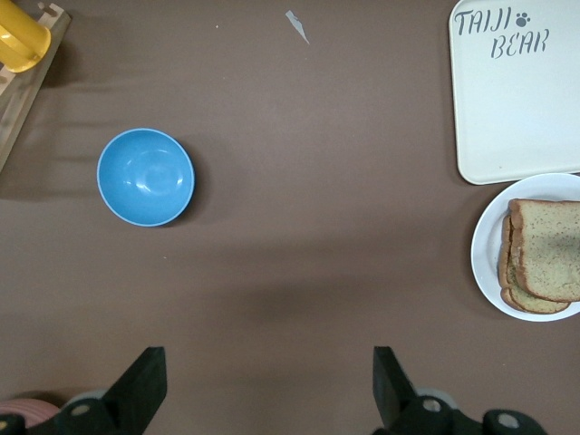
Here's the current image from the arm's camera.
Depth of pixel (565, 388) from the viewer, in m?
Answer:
Looks like 0.567 m.
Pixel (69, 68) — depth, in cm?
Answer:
Depth: 51.1 cm.
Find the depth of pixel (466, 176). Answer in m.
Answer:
Maybe 0.522 m.
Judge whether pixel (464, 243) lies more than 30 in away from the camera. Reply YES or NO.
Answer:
NO
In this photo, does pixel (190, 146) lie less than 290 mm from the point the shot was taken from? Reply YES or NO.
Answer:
NO
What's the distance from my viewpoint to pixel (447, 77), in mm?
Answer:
I'd estimate 507 mm.
